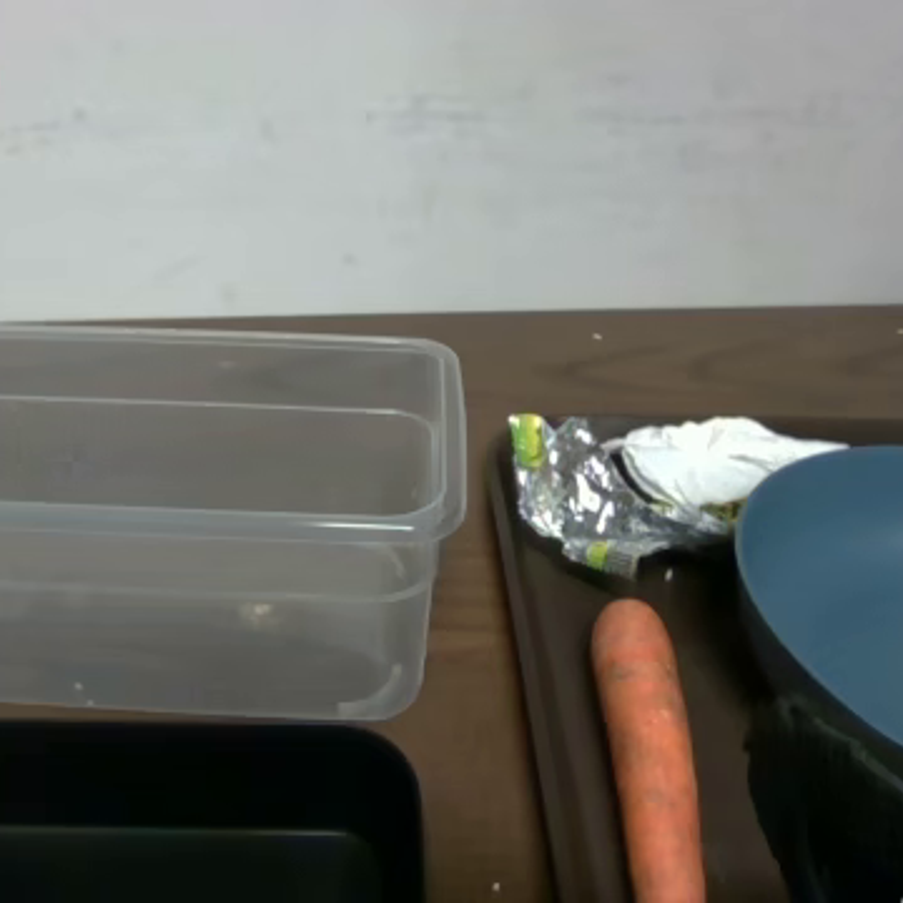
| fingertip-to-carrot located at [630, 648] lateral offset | Right: 9 centimeters |
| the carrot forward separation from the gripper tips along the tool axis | 16 centimeters |
